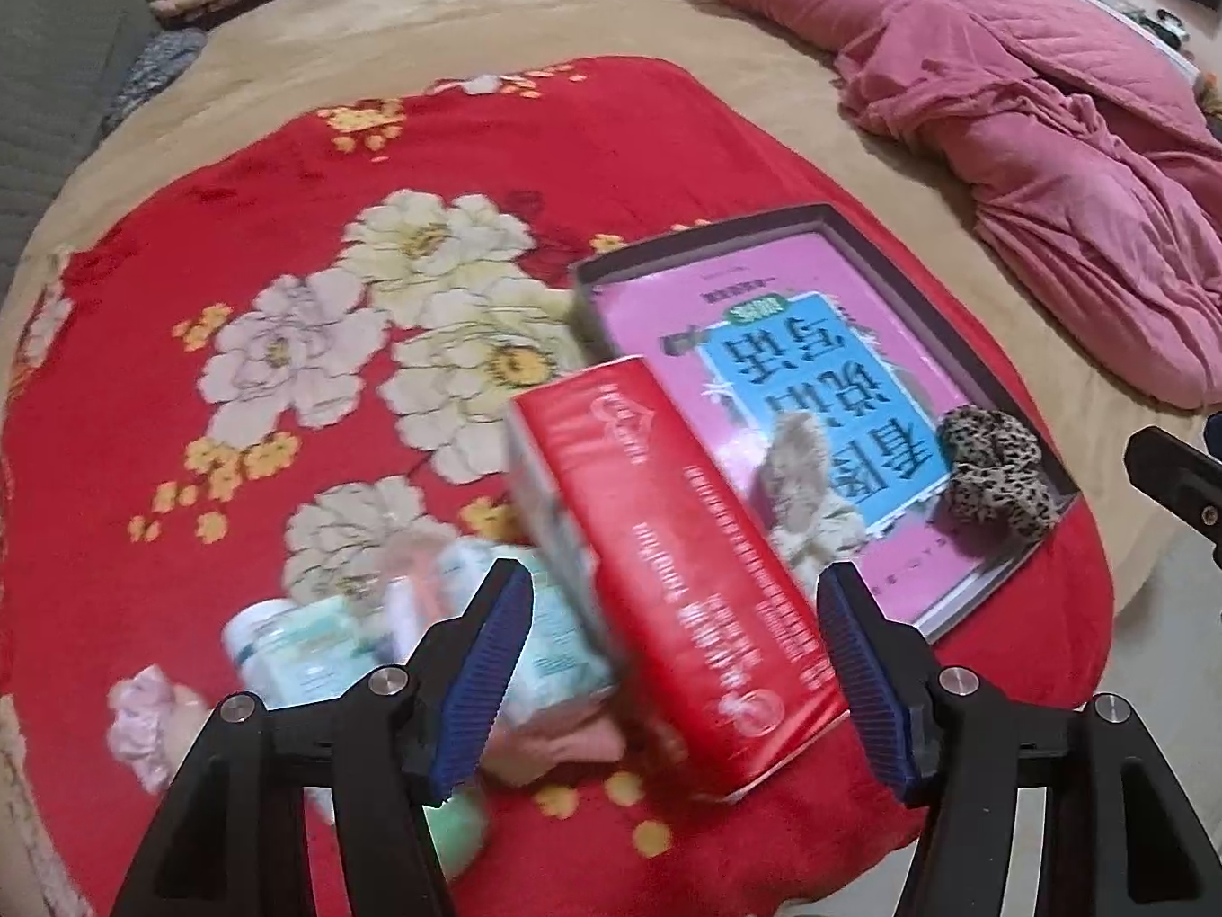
Moving the floral cloth at pixel (283, 368) over to the red tissue box at pixel (677, 579) requires a horizontal shift in the frame to the right.
the depth move for the floral cloth at pixel (283, 368) to reach the red tissue box at pixel (677, 579), relative to the camera, is closer
In this shot, the vertical image direction of the red tissue box at pixel (677, 579) with respect to the floral cloth at pixel (283, 368) is down.
